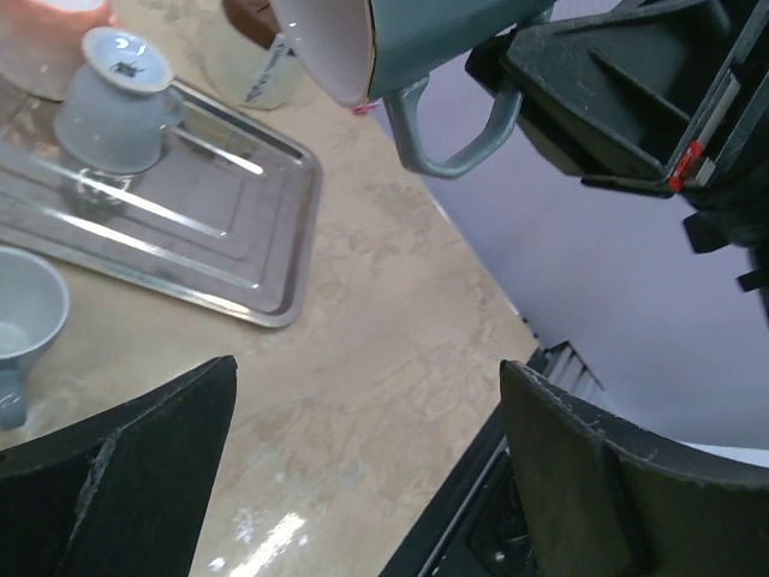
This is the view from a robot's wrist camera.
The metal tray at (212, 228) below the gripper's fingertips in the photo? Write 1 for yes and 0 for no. 0
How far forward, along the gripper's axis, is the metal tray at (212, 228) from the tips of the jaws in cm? approximately 27.5cm
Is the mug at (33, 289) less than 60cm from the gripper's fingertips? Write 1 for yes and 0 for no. 1
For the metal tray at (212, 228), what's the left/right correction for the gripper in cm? left by 16.8cm
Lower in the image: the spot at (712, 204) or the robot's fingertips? the robot's fingertips
